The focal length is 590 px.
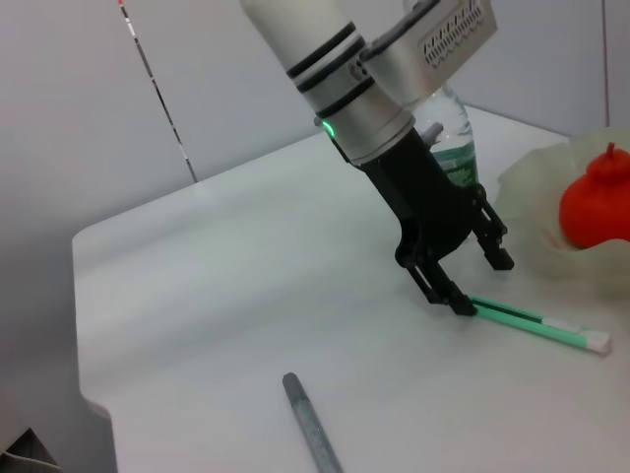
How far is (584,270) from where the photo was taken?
0.472 metres

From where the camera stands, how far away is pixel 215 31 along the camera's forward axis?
2.750 ft

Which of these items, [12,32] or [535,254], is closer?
[535,254]

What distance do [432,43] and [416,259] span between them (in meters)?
0.161

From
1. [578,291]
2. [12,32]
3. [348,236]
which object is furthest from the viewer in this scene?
[12,32]

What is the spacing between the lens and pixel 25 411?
37.84 inches

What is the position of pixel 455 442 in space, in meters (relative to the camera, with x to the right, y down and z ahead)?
(0.086, 0.132, 0.387)

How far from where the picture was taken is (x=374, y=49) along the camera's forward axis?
0.356m

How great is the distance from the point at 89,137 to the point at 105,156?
0.034 meters

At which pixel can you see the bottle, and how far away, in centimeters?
[452,138], 53.1 centimeters

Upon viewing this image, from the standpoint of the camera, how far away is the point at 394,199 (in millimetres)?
440

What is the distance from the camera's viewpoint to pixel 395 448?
395 millimetres

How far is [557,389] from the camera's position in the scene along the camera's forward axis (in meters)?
0.402

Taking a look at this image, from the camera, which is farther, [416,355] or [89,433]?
[89,433]

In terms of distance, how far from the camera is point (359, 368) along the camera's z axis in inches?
18.47

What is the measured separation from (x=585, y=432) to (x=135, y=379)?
0.365 m

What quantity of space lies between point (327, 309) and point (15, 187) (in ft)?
1.709

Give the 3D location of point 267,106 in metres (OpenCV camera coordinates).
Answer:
(-0.083, -0.201, 0.913)
